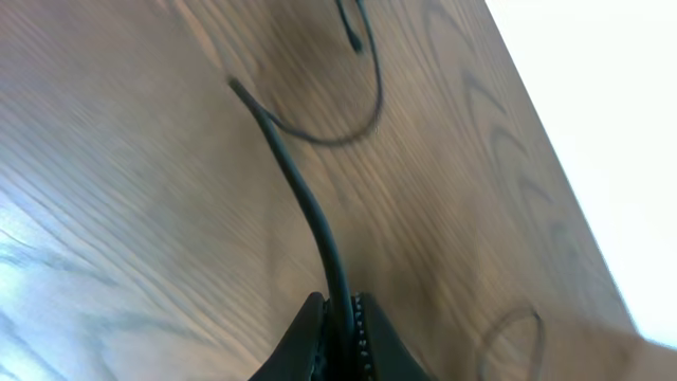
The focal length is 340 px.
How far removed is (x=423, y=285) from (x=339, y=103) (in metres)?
0.255

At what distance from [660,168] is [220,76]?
23.90 inches

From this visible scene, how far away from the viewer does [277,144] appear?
329 millimetres

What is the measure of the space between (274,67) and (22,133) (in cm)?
19.5

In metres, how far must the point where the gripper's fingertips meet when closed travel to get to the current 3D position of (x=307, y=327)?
0.025

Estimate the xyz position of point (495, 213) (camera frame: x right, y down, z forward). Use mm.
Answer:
(232, 34, 515)

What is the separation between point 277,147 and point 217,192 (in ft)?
0.228

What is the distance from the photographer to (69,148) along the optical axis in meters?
0.246

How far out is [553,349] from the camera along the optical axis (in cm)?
64.0

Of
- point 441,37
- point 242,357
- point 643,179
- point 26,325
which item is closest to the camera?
point 26,325

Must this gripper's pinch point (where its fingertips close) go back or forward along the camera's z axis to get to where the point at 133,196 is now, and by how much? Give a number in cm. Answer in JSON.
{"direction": "forward", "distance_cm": 17.4}

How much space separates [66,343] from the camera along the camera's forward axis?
0.254 metres

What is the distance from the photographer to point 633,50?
0.406 meters

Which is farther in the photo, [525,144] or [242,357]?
[525,144]

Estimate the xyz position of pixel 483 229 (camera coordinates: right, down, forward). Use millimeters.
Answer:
(209, 56, 502)

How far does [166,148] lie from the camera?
11.01 inches

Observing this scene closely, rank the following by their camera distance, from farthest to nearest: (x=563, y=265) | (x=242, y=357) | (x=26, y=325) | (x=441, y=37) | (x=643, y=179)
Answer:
(x=563, y=265) > (x=643, y=179) > (x=441, y=37) > (x=242, y=357) > (x=26, y=325)

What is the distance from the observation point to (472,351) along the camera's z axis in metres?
0.510

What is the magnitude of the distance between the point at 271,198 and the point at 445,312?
0.301 m

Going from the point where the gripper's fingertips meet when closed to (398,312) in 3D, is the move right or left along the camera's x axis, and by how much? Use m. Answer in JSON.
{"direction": "right", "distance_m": 0.072}

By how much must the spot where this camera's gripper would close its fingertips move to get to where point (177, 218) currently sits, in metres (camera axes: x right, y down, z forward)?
(-0.137, -0.010, 0.192)

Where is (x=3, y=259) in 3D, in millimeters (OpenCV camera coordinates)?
(-231, 47, 233)

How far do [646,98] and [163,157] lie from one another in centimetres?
56.7

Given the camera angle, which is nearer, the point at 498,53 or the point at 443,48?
the point at 443,48

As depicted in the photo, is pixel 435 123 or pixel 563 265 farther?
pixel 563 265

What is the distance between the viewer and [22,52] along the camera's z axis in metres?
0.230

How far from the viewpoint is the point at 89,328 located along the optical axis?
0.856ft
